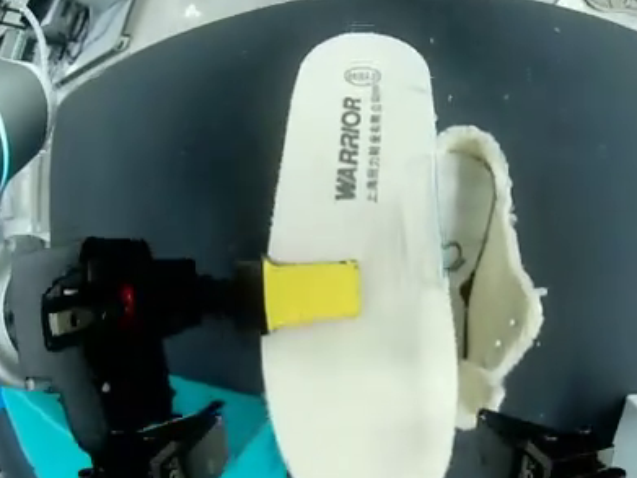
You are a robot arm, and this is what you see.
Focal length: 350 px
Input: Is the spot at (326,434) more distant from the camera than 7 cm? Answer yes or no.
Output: Yes.
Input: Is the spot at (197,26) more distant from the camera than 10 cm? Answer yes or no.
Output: Yes.
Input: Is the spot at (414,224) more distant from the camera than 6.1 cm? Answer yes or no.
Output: Yes.
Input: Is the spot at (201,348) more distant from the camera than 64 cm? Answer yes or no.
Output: No.
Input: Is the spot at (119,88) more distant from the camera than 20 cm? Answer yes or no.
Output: Yes.
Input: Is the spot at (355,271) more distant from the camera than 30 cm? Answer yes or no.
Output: No.
